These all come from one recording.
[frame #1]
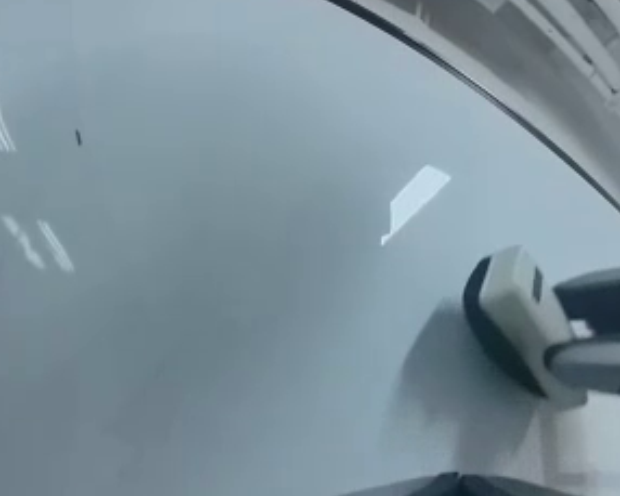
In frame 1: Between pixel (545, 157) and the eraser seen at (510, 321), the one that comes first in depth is the eraser seen at (510, 321).
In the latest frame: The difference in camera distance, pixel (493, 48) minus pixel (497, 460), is 46.1 in.
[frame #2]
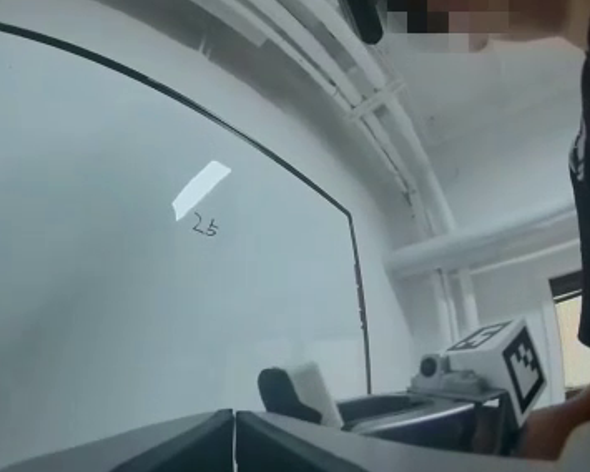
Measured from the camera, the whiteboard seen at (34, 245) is 6.3 in away.
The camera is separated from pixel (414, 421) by 5.0 in.
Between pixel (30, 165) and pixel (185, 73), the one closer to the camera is pixel (30, 165).
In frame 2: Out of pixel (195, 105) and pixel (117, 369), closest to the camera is pixel (117, 369).
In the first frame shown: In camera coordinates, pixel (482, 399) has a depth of 6.7 in.
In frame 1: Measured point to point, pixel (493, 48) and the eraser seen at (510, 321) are 66.9 in apart.
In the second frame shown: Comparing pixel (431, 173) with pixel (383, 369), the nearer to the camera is pixel (383, 369).
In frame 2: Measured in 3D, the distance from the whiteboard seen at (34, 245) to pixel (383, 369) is 68.0 in.
